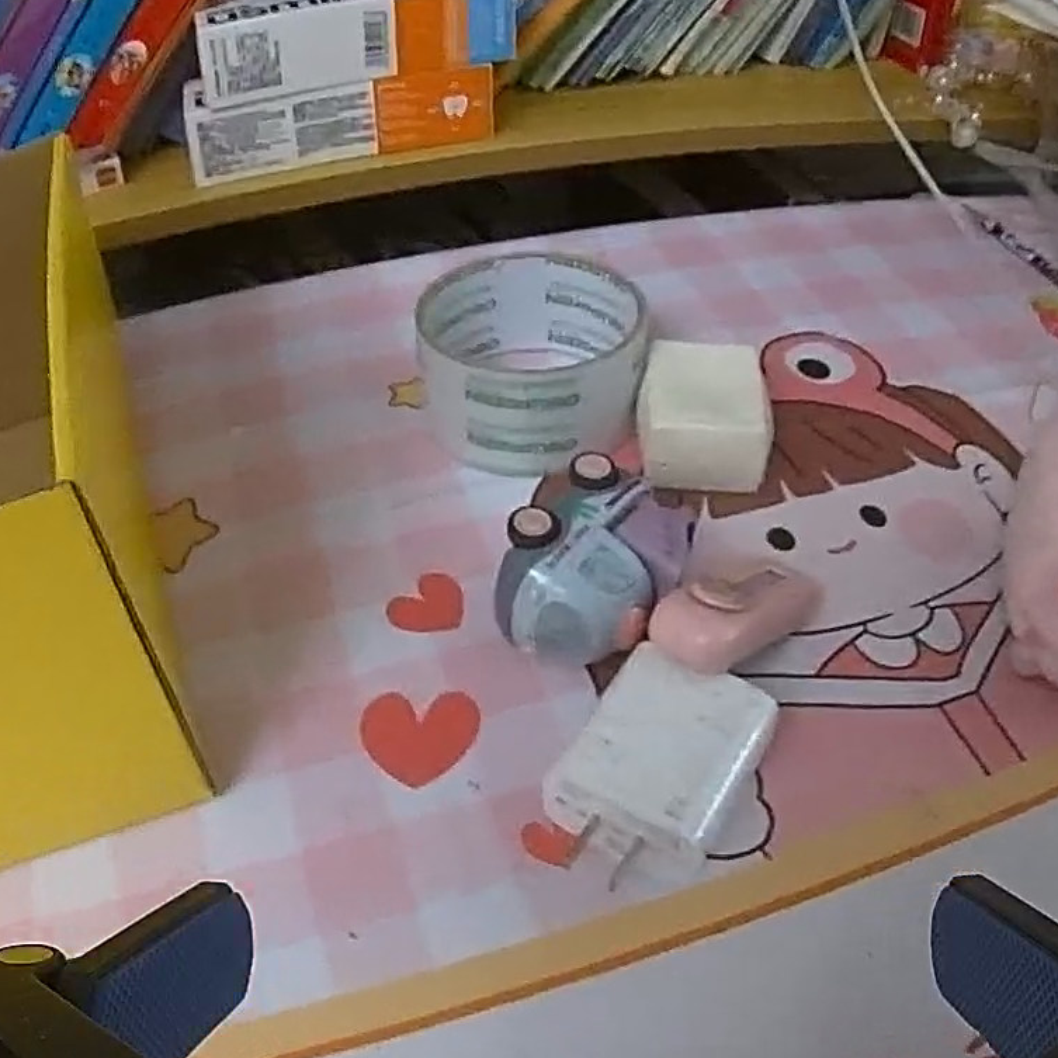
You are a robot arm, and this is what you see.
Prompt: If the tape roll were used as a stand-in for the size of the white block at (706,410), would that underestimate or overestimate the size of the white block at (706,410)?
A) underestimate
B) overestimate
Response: B

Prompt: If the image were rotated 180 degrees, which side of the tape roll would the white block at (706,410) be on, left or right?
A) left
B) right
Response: A

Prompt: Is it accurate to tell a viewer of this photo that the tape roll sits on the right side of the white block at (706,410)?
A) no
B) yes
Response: A

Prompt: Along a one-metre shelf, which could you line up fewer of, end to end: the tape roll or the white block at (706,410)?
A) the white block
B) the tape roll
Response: B

